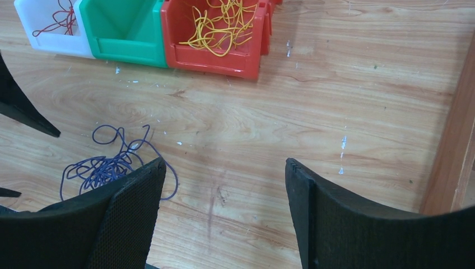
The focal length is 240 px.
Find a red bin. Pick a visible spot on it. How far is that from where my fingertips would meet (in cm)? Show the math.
Where the fingertips would meet: at (225, 164), depth ≈ 14.9 cm
Red bin: at (224, 59), depth ≈ 28.0 cm
Forward = object depth − fingertip depth = 28.0 − 14.9 = 13.1 cm
Right of the fingertips ≈ -0.7 cm
Down from the fingertips ≈ -10.5 cm
Total distance = √(forward² + right² + down²) = √(13.1² + (-0.7)² + (-10.5)²) = 16.8 cm
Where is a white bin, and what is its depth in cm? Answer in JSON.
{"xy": [33, 33], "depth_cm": 36.0}
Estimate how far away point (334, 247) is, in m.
0.076
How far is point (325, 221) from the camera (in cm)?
8.4
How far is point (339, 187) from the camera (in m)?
0.096
